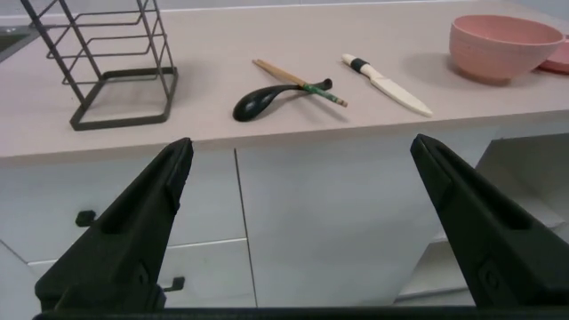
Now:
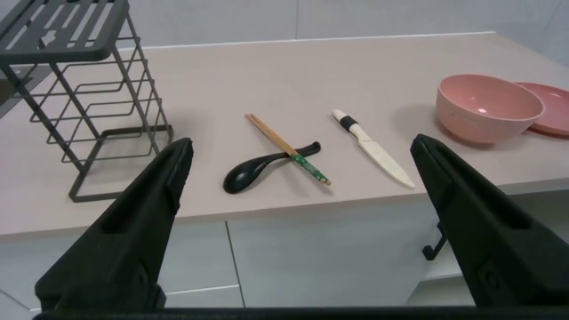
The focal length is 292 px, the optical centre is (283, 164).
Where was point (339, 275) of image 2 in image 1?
[350, 227]
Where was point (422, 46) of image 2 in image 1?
[428, 10]
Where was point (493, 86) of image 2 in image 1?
[508, 26]
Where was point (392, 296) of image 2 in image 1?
[403, 258]
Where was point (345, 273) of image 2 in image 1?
[356, 225]
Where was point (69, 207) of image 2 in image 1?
[71, 135]
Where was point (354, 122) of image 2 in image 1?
[365, 63]
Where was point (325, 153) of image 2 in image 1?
[337, 89]
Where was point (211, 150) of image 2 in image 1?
[218, 88]
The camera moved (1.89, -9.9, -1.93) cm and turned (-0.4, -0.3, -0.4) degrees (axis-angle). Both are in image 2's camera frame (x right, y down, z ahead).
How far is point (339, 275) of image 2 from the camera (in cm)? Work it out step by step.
In image 1: (350, 227)
Lens distortion: small
With the camera's turn undone = (350, 227) rotated by (0.4, 0.3, 0.4) degrees = (351, 225)
Parallax in y = 225 - 275 = -50 px
Pixels from centre = 225 - 164 = 61 px
Depth = (focal length * move down - pixels from centre * move ahead) / parallax = (292 * (-9.9) - 61 * (-1.93)) / (-50) = (-2890.8 - (-117.73)) / (-50) = -2773.07 / (-50) = 55.5 cm
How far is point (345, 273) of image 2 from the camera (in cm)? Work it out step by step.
In image 1: (356, 225)
Lens distortion: small
With the camera's turn undone = (356, 225) rotated by (0.4, 0.3, 0.4) degrees = (357, 223)
Parallax in y = 223 - 273 = -50 px
Pixels from centre = 223 - 164 = 59 px
Depth = (focal length * move down - pixels from centre * move ahead) / parallax = (292 * (-9.9) - 59 * (-1.93)) / (-50) = (-2890.8 - (-113.87)) / (-50) = -2776.93 / (-50) = 55.5 cm
